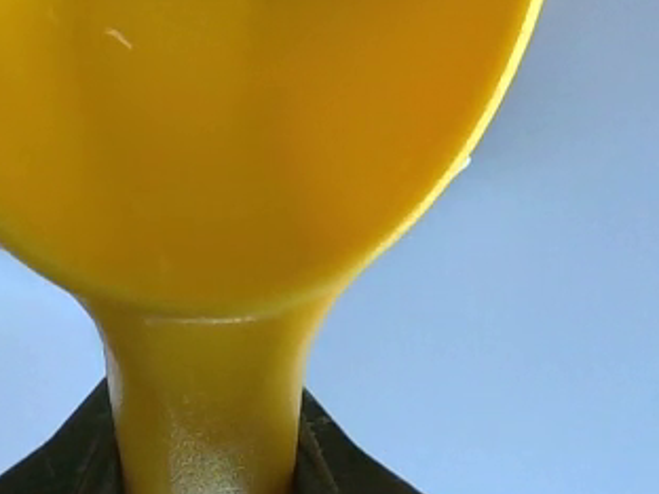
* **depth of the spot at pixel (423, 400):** 69.0cm
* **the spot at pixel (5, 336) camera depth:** 77.3cm
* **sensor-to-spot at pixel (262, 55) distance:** 8.0cm
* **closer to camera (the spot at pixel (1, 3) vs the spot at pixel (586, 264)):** the spot at pixel (1, 3)
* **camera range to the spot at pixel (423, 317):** 68.9cm
